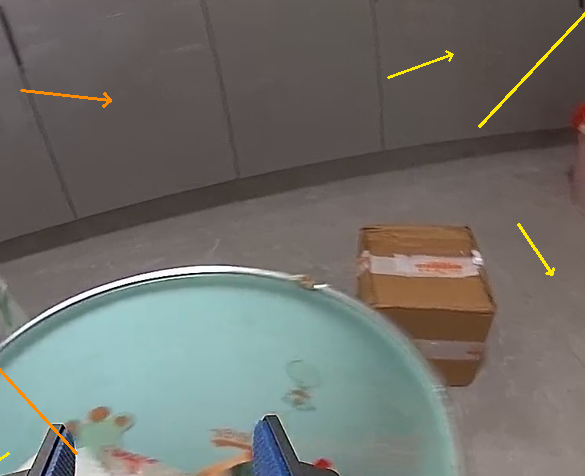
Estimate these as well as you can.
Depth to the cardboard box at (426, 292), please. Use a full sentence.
The distance from the camera to the cardboard box at (426, 292) is 704 mm.
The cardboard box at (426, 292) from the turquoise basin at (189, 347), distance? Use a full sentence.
The actual distance between the cardboard box at (426, 292) and the turquoise basin at (189, 347) is close to 522 mm.
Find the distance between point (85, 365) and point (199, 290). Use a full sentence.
Measured in 3D, the distance from point (85, 365) to point (199, 290) is 74 mm.
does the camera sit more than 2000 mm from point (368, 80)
No.
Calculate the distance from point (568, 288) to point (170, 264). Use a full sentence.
The straight-line distance between point (568, 288) and point (170, 264) is 924 mm.
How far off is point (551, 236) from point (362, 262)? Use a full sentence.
Measured point to point, point (362, 262) and point (551, 236) are 645 mm apart.
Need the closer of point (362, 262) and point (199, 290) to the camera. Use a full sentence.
When point (362, 262) and point (199, 290) are compared by distance to the camera, the closer is point (199, 290).
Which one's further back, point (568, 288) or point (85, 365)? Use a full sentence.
Between point (568, 288) and point (85, 365), the object deeper in the scene is point (568, 288).
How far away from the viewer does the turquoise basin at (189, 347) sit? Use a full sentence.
The range from the camera to the turquoise basin at (189, 347) is 251 mm.
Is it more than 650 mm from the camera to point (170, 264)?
Yes.
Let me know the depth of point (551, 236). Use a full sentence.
The distance from the camera to point (551, 236) is 1104 mm.
